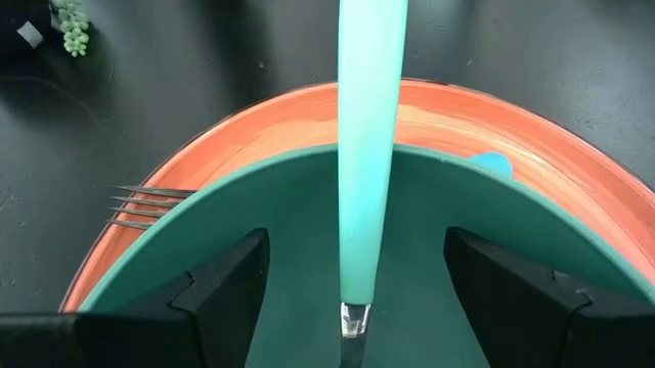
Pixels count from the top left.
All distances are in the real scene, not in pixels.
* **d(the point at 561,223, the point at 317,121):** 0.13 metres.
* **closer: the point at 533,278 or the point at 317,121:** The point at 533,278.
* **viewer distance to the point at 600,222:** 0.15 metres.
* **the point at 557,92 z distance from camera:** 0.22 metres.
